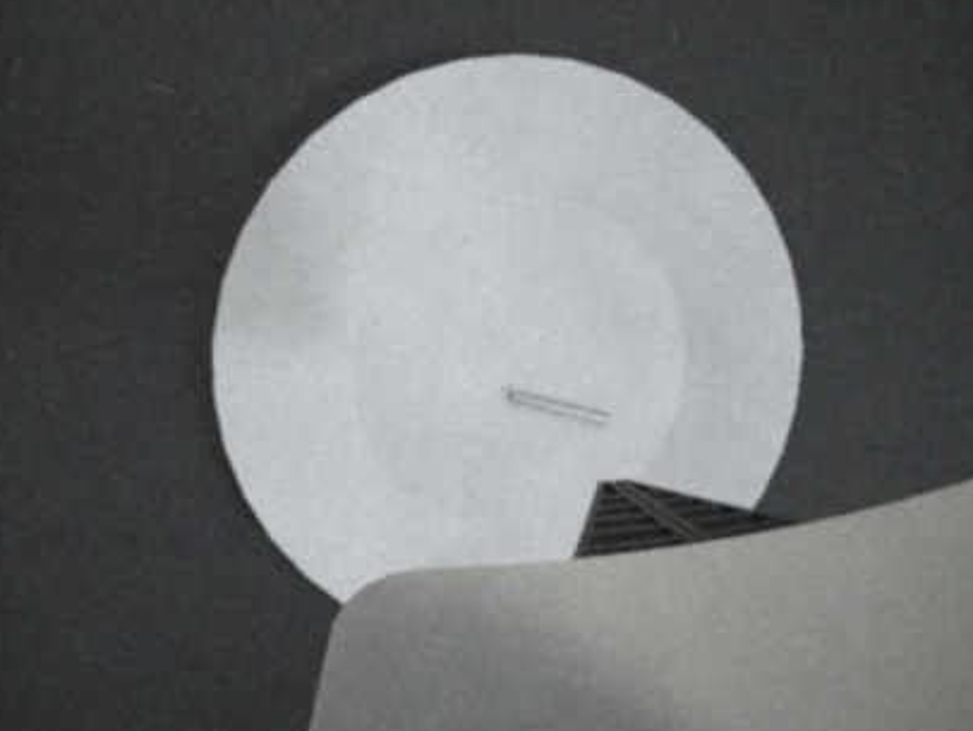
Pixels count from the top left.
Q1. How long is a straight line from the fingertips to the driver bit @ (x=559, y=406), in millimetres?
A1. 80mm.

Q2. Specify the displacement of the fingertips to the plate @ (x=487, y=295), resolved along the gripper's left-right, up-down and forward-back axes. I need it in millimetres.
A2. 22mm to the left, 46mm up, 83mm forward.

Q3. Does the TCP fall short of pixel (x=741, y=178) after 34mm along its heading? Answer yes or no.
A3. Yes.

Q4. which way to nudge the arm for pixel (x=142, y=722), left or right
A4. Left.

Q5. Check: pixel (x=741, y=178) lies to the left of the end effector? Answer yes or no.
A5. No.

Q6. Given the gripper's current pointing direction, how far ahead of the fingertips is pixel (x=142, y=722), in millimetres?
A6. 87mm.

